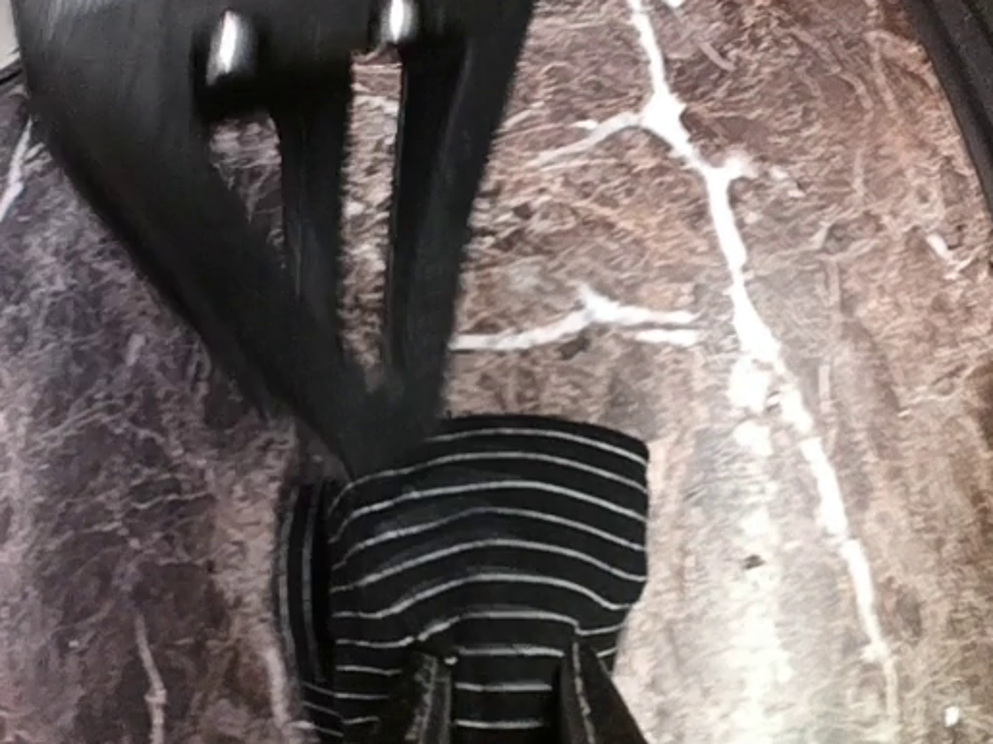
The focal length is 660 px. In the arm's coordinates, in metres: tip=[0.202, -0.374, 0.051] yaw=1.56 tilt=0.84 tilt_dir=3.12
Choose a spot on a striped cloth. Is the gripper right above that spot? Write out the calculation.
Striped cloth: at (486, 554)
Where the gripper would land: (502, 654)
Error right in the image ≈ -0.002 m
Error up in the image ≈ 0.019 m
Image right, in the arm's axes = (cos(yaw), sin(yaw)) = (cos(1.56), sin(1.56)) = (0.011, 1.000)
Image up, in the arm's axes = (-sin(yaw), cos(yaw)) = (-1.000, 0.011)
Move = error right × image right + error up × image up = -0.002 × (0.011, 1.000) + 0.019 × (-1.000, 0.011) = (-0.019, -0.002) m
Target = tip + move = (0.202, -0.374) + (-0.019, -0.002) = (0.183, -0.376) m
Distance to move = √((-0.019)² + (-0.002)²) = 0.019 m
Lined up (within 0.02 m)? 0.019 < 0.02, so yes
